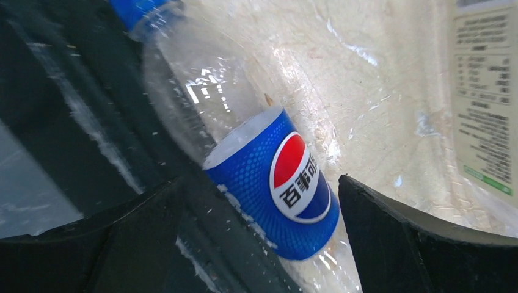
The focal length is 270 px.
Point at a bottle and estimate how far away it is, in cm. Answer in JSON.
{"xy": [209, 88], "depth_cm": 17.7}
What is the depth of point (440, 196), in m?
0.214
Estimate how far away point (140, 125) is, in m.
0.178
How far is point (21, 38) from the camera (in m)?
0.155
